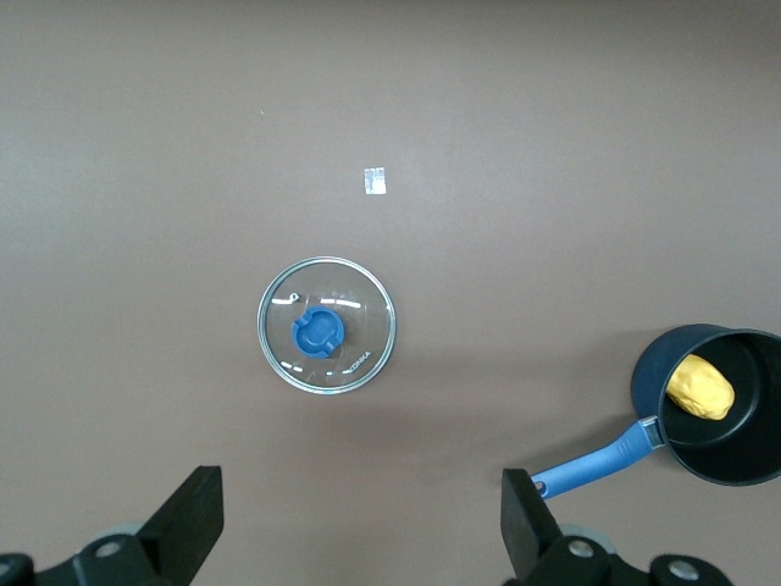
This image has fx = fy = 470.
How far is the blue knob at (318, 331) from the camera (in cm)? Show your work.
Physical size ≈ 6.1 cm
Endpoints: (299, 351), (336, 314)
Size in pixels = √((336 - 299)² + (351 - 314)²) = 52 px
Distance from the camera = focal length × physical size / size in pixels = 470 × 6.1 / 52 = 55.1 cm
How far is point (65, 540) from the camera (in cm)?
63.7
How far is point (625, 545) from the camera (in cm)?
59.9
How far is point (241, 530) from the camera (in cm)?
62.3
